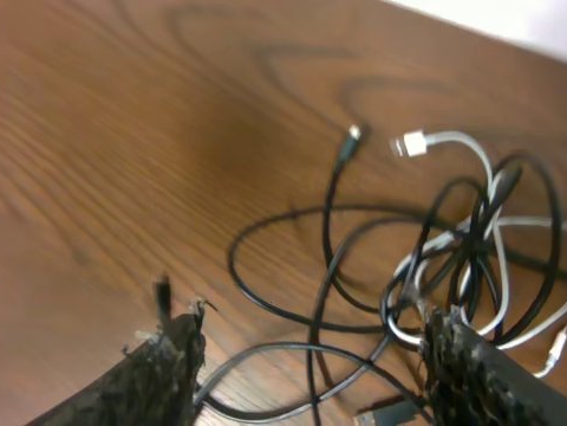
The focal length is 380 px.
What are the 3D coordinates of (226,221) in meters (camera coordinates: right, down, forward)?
(-0.047, 0.007, 0.325)

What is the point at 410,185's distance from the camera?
0.991 feet

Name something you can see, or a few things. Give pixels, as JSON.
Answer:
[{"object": "white cord", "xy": [477, 147]}]

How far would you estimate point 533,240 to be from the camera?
272mm

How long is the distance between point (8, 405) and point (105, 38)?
1.153 feet

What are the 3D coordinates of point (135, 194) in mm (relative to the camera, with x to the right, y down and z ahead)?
(-132, -16, 350)

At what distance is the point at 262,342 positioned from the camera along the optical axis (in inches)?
11.47

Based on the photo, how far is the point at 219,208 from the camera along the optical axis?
1.082 feet

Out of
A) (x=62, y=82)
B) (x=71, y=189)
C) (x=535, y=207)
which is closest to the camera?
(x=535, y=207)

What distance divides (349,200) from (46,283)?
0.886ft

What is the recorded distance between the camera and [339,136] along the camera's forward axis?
326 millimetres

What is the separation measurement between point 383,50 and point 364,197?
0.462 feet

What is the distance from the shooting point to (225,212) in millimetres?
327

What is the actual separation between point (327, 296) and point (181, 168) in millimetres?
172

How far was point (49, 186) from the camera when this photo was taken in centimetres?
37.1

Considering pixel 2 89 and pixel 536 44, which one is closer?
pixel 536 44

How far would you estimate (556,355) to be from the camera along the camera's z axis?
0.248 metres

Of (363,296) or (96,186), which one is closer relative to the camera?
(363,296)
